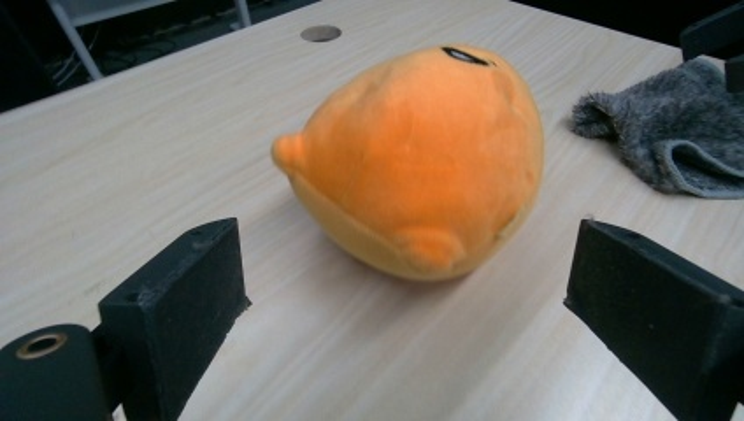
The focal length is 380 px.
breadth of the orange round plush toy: 12.4 centimeters
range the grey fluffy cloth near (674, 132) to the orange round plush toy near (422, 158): 25.0 centimeters
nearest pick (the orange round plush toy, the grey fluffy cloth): The orange round plush toy
